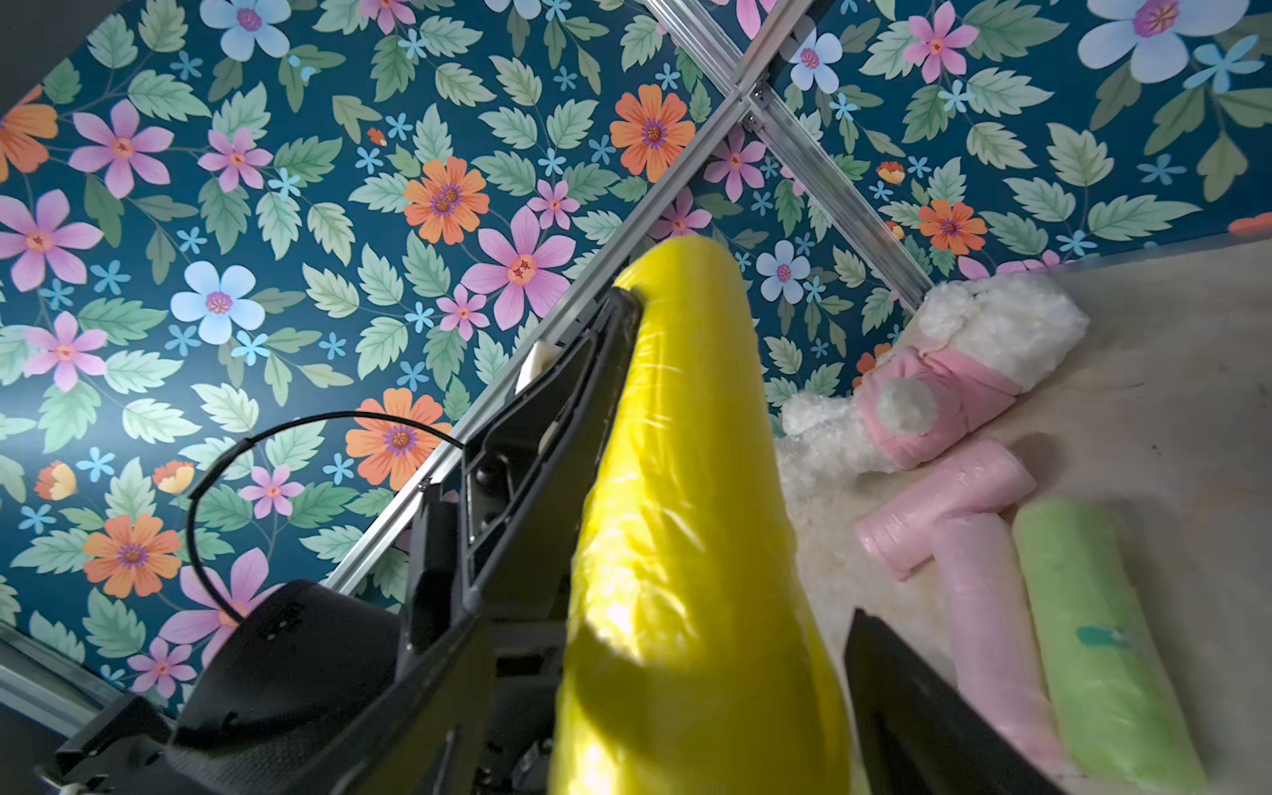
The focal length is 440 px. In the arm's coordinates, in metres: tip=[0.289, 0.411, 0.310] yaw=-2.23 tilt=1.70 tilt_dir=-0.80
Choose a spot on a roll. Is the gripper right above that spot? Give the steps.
Roll: at (688, 515)
Going straight down, the gripper lands at: (659, 641)
Error right in the image ≈ 0.026 m
Error up in the image ≈ -0.004 m
Image right, in the arm's axes = (cos(yaw), sin(yaw)) = (cos(-2.23), sin(-2.23)) = (-0.612, -0.790)
Image up, in the arm's axes = (-sin(yaw), cos(yaw)) = (0.790, -0.612)
Move = error right * image right + error up * image up = 0.026 * (-0.612, -0.790) + (-0.004) * (0.790, -0.612) = (-0.019, -0.018) m
Goal = tip + move = (0.289, 0.411) + (-0.019, -0.018) = (0.270, 0.393) m
Length of the move = sqrt((-0.019)^2 + (-0.018)^2) = 0.026 m
Lined up (within 0.02 m)? 0.026 >= 0.02, so no
